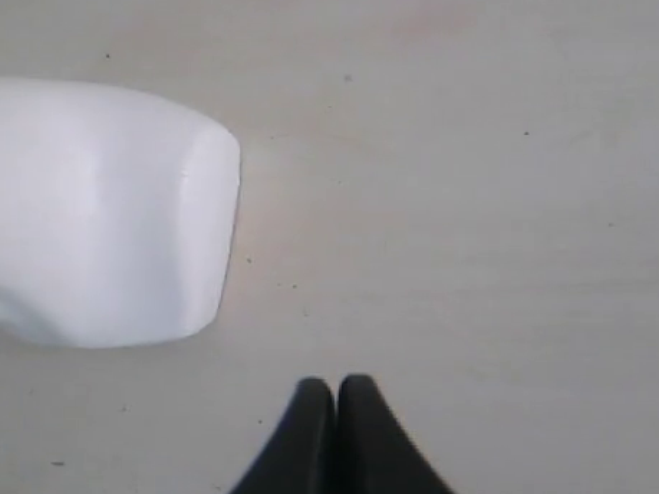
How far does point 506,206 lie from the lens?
1.179 feet

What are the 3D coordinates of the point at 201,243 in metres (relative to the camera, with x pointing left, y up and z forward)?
(0.066, 0.002, 0.369)

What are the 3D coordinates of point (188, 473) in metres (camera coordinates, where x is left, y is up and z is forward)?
(0.081, -0.130, 0.412)

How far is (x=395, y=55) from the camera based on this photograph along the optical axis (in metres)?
0.385

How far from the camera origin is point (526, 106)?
359 millimetres

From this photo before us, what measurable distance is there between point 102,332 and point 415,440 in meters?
0.170

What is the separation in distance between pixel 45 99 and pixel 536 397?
0.896 feet

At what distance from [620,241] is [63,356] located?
0.331 m

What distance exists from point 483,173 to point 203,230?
148 millimetres

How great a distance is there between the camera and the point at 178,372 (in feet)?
1.374

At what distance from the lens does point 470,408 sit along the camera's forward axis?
0.358 metres

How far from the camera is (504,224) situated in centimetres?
35.9

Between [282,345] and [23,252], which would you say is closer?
[23,252]

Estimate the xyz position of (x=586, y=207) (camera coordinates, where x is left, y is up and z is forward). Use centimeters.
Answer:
(-12.6, 1.9, 34.5)

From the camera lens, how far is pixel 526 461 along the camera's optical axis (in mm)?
347

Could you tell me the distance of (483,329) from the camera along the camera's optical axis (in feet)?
1.177

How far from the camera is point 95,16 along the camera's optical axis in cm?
45.5

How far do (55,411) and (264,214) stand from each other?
185 millimetres

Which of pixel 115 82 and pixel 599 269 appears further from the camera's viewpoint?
pixel 115 82

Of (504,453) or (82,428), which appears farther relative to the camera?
(82,428)

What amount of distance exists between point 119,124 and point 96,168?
0.026 m
